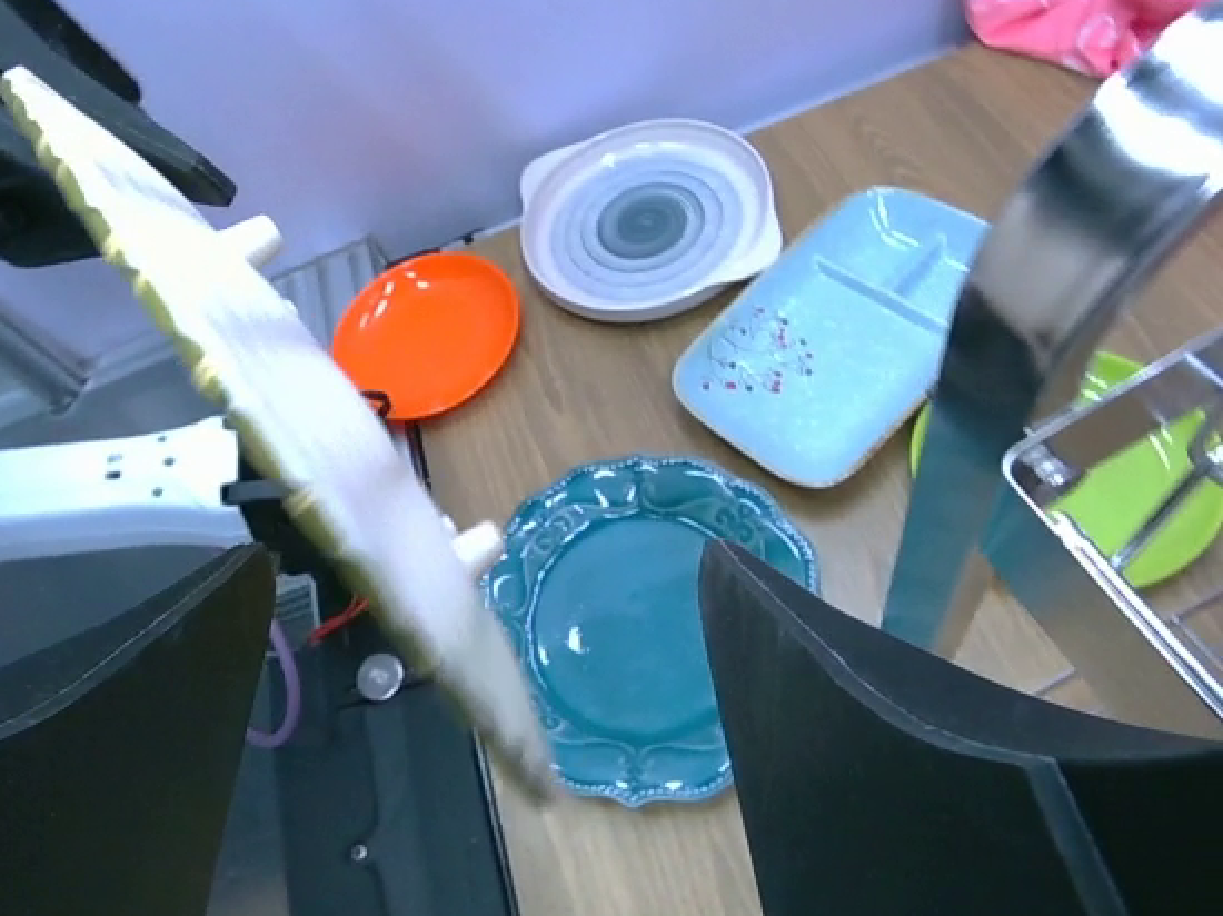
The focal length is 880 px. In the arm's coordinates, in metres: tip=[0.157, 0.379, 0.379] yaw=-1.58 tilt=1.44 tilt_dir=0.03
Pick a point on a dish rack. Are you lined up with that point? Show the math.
Dish rack: pixel (1117, 196)
Going straight down, the gripper lands at: (700, 848)
Error right in the picture ≈ 0.093 m
Error up in the picture ≈ 0.017 m
Picture right, in the arm's axes = (cos(yaw), sin(yaw)) = (cos(-1.58), sin(-1.58)) = (-0.009, -1.000)
Picture up, in the arm's axes = (-sin(yaw), cos(yaw)) = (1.000, -0.009)
Move = error right · picture right + error up · picture up = 0.093 · (-0.009, -1.000) + 0.017 · (1.000, -0.009) = (0.016, -0.093) m
New position = tip + move = (0.157, 0.379) + (0.016, -0.093) = (0.173, 0.286) m
Length of the move = √(0.016² + (-0.093)²) = 0.094 m
Lined up (within 0.02 m)? 0.094 ≥ 0.02, so no
